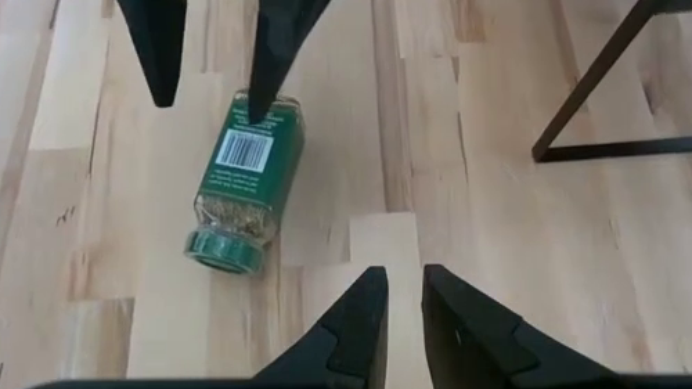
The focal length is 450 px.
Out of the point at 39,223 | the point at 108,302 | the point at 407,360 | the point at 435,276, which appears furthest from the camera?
the point at 39,223

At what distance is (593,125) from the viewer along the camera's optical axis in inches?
12.29

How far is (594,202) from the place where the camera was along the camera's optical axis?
29.1 cm

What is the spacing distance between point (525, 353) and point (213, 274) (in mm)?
249

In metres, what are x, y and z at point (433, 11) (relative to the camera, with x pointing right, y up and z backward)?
(0.069, 0.143, -0.354)

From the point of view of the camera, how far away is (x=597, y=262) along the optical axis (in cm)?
27.7

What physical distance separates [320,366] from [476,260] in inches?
9.36

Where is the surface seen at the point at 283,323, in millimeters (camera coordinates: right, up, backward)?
(-38, -78, -272)

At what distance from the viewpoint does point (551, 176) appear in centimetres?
29.9

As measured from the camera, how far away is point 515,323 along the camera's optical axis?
0.07 metres

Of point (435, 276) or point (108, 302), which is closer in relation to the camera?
point (435, 276)

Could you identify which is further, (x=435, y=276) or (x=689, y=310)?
(x=689, y=310)

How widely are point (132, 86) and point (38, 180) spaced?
0.09 meters

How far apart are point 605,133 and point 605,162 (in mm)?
23

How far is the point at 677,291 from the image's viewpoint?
0.27m

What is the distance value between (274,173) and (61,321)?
161 mm

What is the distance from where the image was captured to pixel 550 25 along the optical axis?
34.5 centimetres

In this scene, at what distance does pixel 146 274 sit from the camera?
287mm

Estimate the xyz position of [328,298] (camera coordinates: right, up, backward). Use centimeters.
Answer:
(-1.0, -6.4, -27.6)

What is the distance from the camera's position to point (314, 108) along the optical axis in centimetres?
32.6

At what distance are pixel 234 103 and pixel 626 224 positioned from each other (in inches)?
10.28

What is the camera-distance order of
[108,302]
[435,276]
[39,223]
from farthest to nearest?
[39,223] → [108,302] → [435,276]

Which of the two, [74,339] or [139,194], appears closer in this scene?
[74,339]
